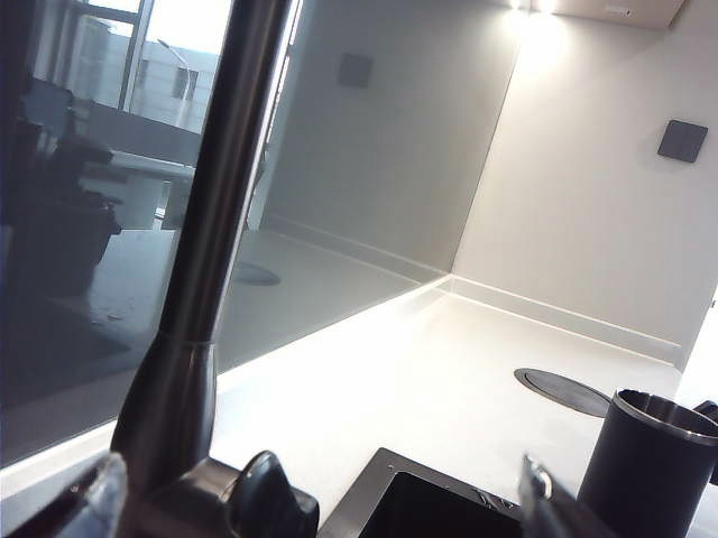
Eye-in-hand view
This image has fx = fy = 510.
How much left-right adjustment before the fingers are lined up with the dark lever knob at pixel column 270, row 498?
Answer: Left by 2.1 cm
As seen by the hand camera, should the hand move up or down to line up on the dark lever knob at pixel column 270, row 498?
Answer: Down
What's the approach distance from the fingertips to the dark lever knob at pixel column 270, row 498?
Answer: ~3.7 cm
